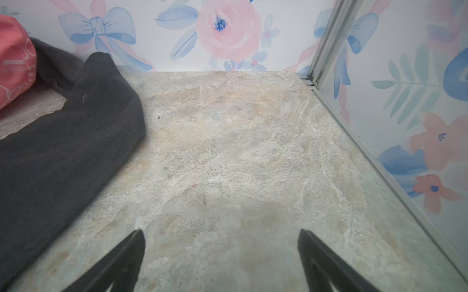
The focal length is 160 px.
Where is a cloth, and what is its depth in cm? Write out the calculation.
Pixel: (64, 155)
Edges: (31, 262), (100, 52)
Size in the image = √((100 - 31)² + (262 - 52)²) = 221 px
Actual size ≈ 30.2 cm
Distance = focal length × actual size / size in the image = 160 × 30.2 / 221 = 21.9 cm
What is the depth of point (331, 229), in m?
0.17
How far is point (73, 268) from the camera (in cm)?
14.2
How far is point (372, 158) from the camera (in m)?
0.29
